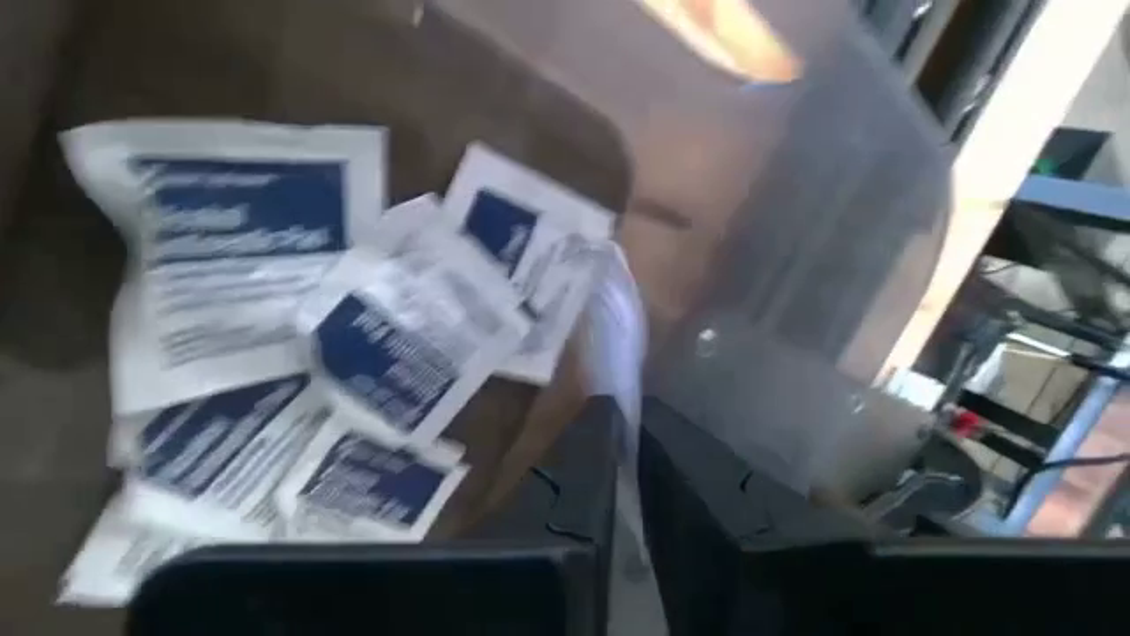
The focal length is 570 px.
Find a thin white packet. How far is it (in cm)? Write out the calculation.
Pixel: (237, 200)
Endpoints: (219, 121), (269, 377)
Span in pixels = √((269 - 219)² + (377 - 121)²) = 261 px
Real span ≈ 5.1 cm
Depth = focal length × real span / span in pixels = 570 × 5.1 / 261 = 11.1 cm
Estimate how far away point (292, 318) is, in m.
0.118
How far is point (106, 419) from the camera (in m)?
0.111
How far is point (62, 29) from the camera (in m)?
0.088
